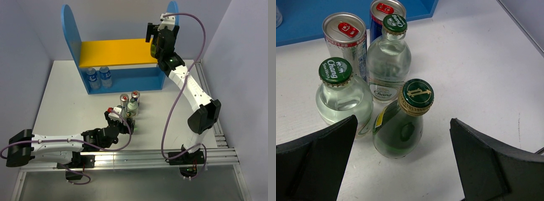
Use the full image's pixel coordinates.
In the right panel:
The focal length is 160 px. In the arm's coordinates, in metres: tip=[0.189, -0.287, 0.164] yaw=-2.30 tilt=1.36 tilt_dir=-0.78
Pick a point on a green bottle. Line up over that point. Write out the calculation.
Green bottle: pixel (402, 126)
Spot straight below the gripper: (402, 121)
Error right in the picture ~ 0.004 m
Error up in the picture ~ 0.002 m
Picture right, in the arm's axes = (cos(yaw), sin(yaw)) = (cos(-2.30), sin(-2.30)) = (-0.666, -0.746)
Picture up, in the arm's axes = (-sin(yaw), cos(yaw)) = (0.746, -0.666)
Move = error right * picture right + error up * picture up = 0.004 * (-0.666, -0.746) + 0.002 * (0.746, -0.666) = (-0.001, -0.004) m
Target = tip + move = (0.189, -0.287) + (-0.001, -0.004) = (0.188, -0.291) m
Distance to move = sqrt((-0.001)**2 + (-0.004)**2) = 0.004 m
Lined up before moving (within 0.02 m)? 0.004 < 0.02, so yes
